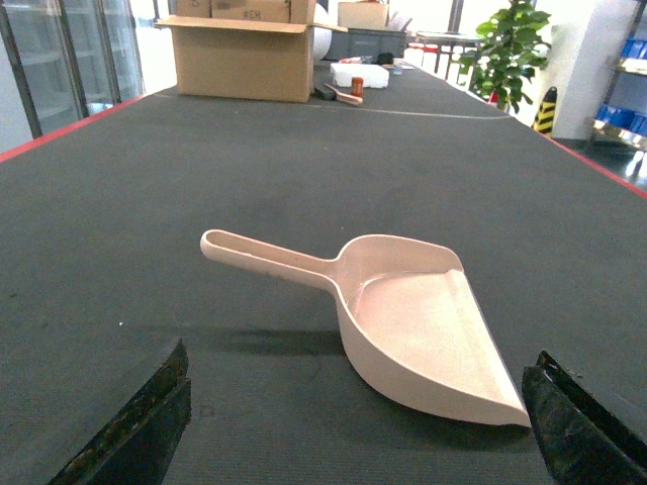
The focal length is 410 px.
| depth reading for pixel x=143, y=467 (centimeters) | 7.8 |
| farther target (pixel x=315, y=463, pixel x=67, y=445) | pixel x=315, y=463 |
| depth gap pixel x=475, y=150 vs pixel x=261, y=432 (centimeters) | 72.3 |
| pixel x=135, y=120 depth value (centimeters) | 118.9 |
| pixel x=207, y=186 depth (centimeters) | 76.9 |
